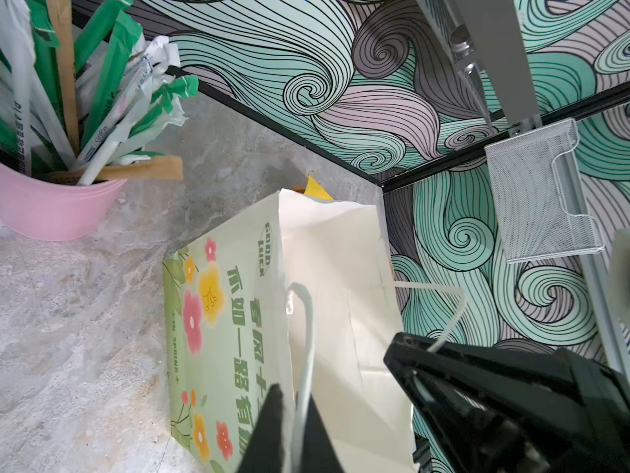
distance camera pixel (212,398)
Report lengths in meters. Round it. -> 0.23m.
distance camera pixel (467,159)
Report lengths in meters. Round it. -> 0.79m.
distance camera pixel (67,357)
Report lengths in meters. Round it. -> 0.25m.
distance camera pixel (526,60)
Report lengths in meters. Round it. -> 0.33m.
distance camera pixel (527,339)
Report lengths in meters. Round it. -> 0.68m.
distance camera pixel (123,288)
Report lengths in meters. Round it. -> 0.30m.
